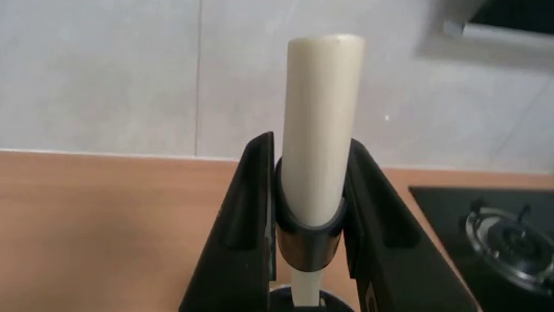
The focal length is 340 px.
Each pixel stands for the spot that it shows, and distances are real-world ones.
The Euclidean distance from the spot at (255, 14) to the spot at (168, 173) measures 34.9 centimeters.
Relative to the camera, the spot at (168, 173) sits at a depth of 68.7 centimeters.
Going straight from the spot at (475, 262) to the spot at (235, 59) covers 61.9 centimeters.
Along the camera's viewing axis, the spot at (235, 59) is 63.5 centimeters out.
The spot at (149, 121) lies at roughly 70.3 centimeters from the camera.
